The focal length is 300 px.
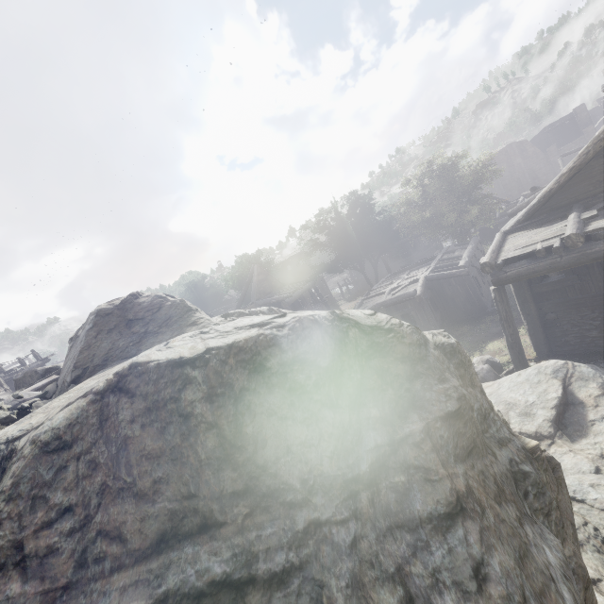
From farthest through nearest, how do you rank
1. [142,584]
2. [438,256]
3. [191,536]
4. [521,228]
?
[438,256], [521,228], [191,536], [142,584]

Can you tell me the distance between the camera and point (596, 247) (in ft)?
25.5

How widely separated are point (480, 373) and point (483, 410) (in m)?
9.62

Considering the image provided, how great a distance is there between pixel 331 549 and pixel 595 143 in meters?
12.2

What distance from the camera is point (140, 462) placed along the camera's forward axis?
46.0 inches

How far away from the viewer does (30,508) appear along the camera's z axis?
1043mm

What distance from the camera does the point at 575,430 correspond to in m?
6.25

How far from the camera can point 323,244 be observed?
1382 inches

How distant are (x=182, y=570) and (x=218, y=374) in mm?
685

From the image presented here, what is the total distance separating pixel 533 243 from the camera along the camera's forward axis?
9211mm

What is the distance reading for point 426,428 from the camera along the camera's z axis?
1521 mm

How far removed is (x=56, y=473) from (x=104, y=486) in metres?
0.18

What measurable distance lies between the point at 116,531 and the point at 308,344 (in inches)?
42.1

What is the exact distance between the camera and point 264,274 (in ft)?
95.7

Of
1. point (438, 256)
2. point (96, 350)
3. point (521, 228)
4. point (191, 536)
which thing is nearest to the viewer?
point (191, 536)

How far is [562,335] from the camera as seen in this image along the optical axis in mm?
10820

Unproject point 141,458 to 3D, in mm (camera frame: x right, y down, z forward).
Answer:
(-625, 607, 1174)

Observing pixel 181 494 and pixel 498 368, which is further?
pixel 498 368

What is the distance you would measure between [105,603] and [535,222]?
13.1 metres

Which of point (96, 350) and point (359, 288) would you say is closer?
point (96, 350)

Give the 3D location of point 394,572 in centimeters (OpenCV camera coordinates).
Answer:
(35, 101, 112)

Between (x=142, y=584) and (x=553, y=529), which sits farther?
(x=553, y=529)

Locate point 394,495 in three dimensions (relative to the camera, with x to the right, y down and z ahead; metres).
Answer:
(0.42, 0.88, 1.37)
